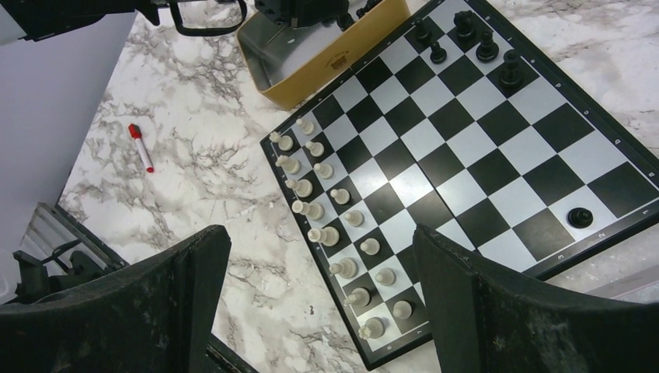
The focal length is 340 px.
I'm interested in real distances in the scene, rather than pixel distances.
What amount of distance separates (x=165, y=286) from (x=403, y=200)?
257mm

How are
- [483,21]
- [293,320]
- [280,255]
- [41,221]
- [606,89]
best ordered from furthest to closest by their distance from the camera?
[41,221] > [280,255] > [293,320] > [483,21] > [606,89]

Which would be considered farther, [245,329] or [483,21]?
[245,329]

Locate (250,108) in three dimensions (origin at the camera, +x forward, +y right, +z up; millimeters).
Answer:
(461, -110, 110)

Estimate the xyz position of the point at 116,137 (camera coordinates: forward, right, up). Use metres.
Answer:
(0.599, -0.385, 0.091)

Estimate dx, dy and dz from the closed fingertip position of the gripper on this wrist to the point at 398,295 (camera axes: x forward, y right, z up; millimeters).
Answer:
(158, 66, -79)

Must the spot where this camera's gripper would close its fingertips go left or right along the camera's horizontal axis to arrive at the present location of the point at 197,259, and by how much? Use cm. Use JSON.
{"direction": "left", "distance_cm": 4.0}

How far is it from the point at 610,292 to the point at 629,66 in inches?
7.26

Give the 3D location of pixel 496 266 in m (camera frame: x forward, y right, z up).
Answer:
(0.093, 0.046, -0.022)

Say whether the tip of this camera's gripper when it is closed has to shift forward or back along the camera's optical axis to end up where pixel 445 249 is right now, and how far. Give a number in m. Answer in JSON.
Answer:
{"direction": "back", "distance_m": 0.041}

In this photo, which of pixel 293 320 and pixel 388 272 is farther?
pixel 293 320

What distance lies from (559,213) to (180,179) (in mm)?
468

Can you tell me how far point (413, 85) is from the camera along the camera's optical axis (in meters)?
0.34

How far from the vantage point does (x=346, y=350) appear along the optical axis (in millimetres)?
335

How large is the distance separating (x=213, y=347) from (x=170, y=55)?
18.57 inches

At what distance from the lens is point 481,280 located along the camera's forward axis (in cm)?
8.3

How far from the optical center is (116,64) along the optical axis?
696mm

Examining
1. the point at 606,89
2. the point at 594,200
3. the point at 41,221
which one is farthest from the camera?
the point at 41,221

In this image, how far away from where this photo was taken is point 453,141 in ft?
1.02

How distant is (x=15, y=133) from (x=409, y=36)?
70.6cm

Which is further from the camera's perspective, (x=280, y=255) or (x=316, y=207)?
(x=280, y=255)

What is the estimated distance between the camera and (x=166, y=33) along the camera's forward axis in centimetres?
59.2

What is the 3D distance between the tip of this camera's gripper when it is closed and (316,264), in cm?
22.9

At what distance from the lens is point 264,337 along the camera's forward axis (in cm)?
38.1

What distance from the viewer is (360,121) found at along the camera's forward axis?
1.181 ft

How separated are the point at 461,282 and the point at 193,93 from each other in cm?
52.8

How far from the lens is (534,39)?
313mm
